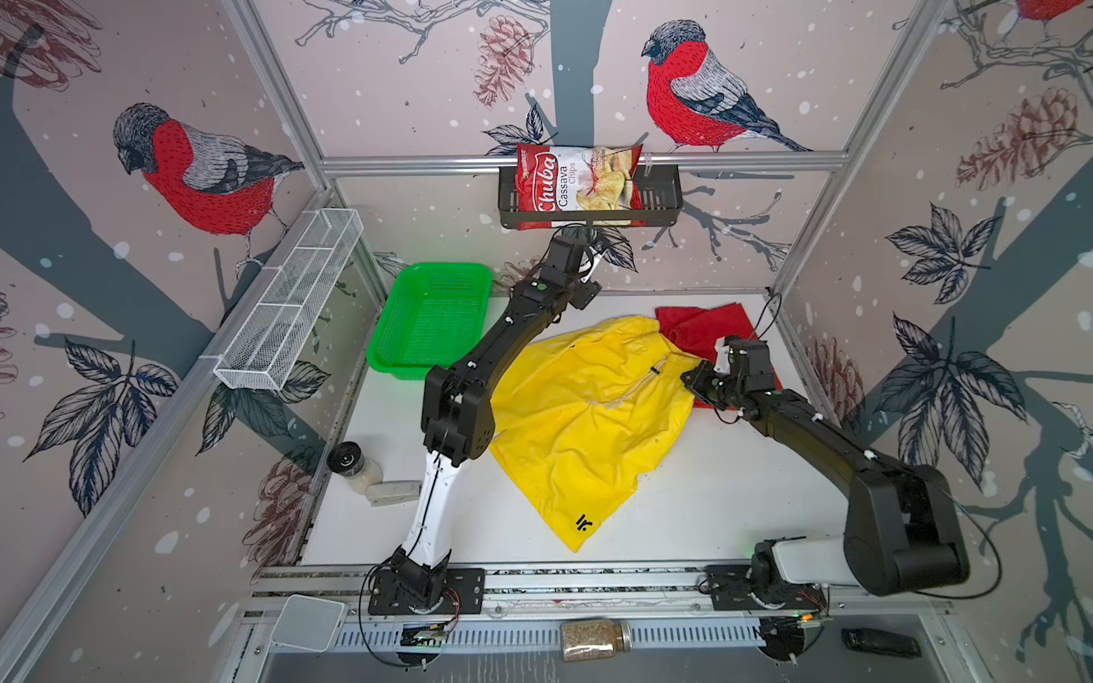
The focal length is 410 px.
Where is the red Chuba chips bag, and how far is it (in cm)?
(558, 186), 89.2 cm
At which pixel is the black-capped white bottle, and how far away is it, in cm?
(346, 458), 79.2 cm
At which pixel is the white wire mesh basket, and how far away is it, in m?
(327, 237), 0.929 m
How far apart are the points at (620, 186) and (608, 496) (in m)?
0.652
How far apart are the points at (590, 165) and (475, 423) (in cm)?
59.0
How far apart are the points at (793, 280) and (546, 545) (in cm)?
98.4
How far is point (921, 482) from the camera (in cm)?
44.1
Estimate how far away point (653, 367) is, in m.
1.015
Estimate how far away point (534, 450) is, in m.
0.912
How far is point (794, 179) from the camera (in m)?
1.001
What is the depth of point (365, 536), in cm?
81.9
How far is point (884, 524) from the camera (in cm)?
43.1
